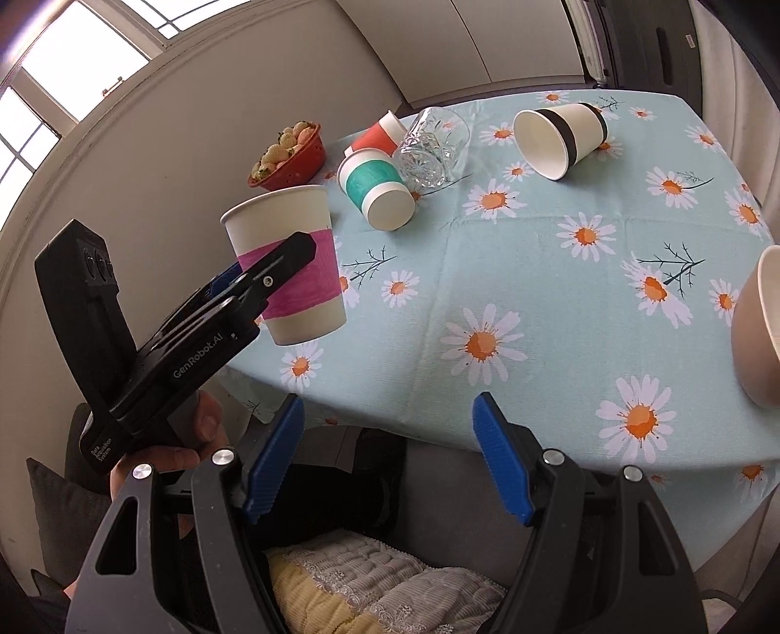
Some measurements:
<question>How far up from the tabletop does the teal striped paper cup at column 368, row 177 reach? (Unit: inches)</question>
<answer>2.7 inches</answer>
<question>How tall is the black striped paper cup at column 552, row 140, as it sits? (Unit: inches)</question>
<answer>2.8 inches</answer>
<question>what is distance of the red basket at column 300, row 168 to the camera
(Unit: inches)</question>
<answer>18.8 inches</answer>
